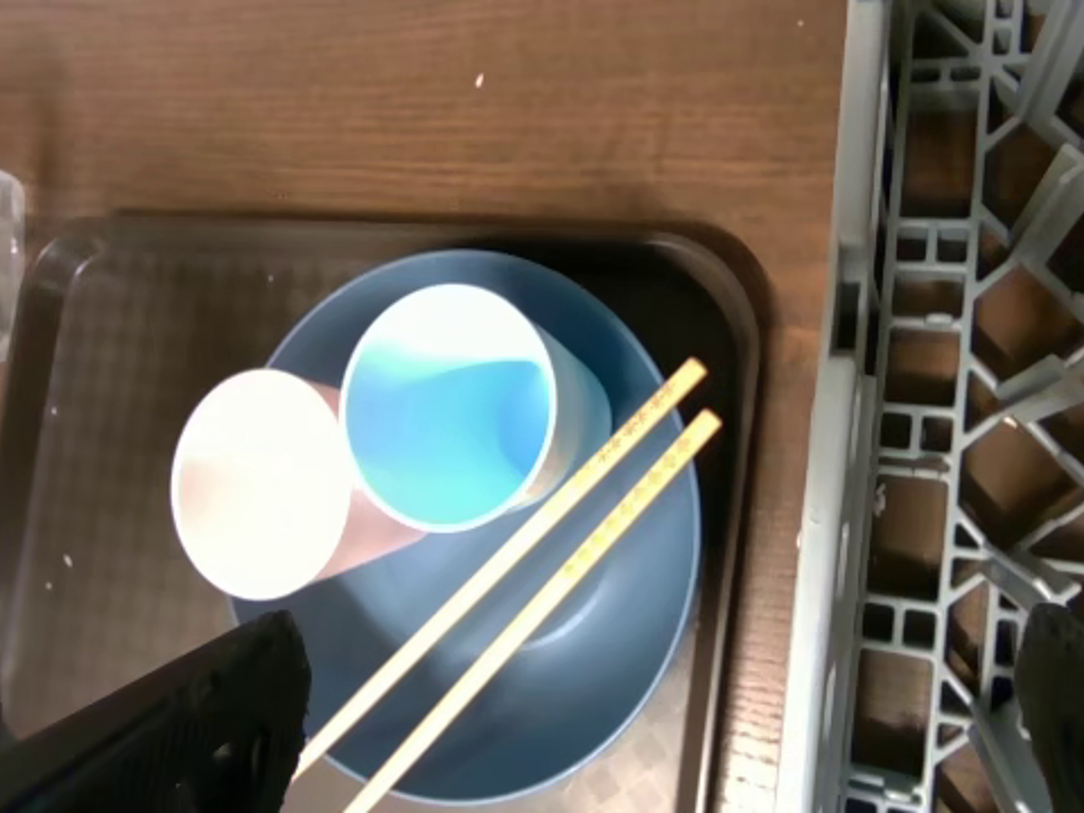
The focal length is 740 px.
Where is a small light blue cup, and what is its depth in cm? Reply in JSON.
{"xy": [475, 405], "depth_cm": 28.8}
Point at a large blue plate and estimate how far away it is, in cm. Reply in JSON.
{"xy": [565, 698], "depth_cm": 28.2}
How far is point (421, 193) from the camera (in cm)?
34.5
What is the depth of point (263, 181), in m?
0.37
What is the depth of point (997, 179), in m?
0.27
